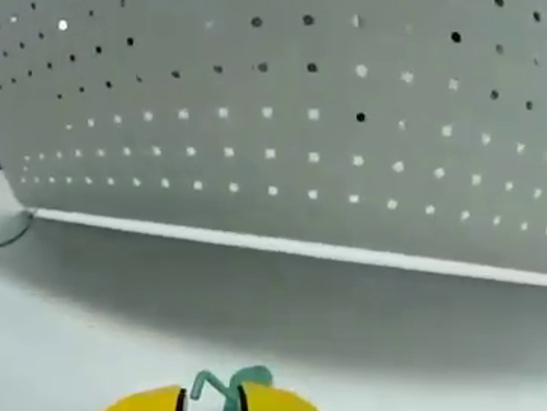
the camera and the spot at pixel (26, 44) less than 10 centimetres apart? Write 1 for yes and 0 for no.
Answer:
0
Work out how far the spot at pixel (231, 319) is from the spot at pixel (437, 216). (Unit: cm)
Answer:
Between the spot at pixel (231, 319) and the spot at pixel (437, 216), the distance is 14.4 centimetres.
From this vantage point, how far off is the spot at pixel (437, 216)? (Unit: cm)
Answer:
In this image, the depth of the spot at pixel (437, 216) is roughly 18.6 centimetres.
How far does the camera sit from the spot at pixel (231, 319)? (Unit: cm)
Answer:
From where the picture was taken, the spot at pixel (231, 319) is about 18.2 centimetres away.
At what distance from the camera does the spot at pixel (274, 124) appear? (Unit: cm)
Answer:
Relative to the camera, the spot at pixel (274, 124) sits at a depth of 17.8 centimetres.
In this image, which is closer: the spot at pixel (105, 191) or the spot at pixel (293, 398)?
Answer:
The spot at pixel (105, 191) and the spot at pixel (293, 398) differ in depth, and the closer of them is the spot at pixel (293, 398).
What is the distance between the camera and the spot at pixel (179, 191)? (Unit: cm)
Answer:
In camera coordinates, the spot at pixel (179, 191) has a depth of 22.1 centimetres.
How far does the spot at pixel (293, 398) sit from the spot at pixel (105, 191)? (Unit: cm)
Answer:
The 3D distance between the spot at pixel (105, 191) and the spot at pixel (293, 398) comes to 22.1 centimetres.
